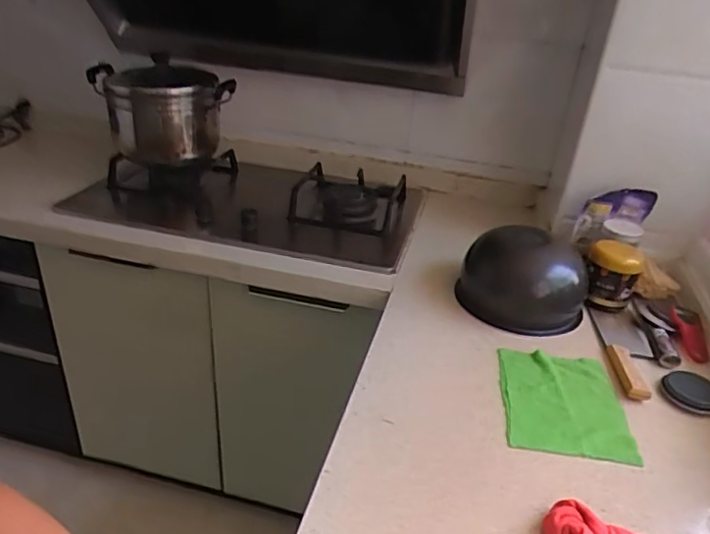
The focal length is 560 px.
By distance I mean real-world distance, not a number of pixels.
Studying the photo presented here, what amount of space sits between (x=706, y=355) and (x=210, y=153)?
1.088 m

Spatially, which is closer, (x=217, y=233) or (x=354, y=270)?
(x=354, y=270)

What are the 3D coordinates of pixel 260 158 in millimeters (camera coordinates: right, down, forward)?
(-260, -297, 1528)

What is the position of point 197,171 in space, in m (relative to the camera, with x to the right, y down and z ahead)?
(-0.373, -0.226, 1.318)

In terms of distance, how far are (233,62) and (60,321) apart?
2.438 ft

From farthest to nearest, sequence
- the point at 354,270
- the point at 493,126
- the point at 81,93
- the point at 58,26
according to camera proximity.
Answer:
the point at 81,93
the point at 58,26
the point at 493,126
the point at 354,270

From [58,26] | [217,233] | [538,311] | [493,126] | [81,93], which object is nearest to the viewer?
[538,311]

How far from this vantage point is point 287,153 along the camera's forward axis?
4.932ft

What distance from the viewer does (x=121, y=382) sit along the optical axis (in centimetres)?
138.2

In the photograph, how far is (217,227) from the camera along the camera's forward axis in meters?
1.194

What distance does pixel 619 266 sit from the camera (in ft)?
3.189

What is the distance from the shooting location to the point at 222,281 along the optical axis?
1.133 m

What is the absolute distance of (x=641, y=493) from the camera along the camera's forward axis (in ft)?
2.172

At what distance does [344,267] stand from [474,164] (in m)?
0.531

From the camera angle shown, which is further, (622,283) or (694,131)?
(694,131)

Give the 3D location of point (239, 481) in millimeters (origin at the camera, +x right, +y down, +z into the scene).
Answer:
(-294, 546, 1418)

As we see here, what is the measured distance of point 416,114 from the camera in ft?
4.277

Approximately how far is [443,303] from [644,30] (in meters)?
0.601

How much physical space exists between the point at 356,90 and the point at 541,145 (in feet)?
1.568

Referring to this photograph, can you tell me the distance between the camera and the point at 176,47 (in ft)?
4.390

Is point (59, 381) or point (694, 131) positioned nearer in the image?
point (694, 131)

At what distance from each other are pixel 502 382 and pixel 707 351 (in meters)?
0.377

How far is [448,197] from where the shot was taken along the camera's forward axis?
143.0 centimetres
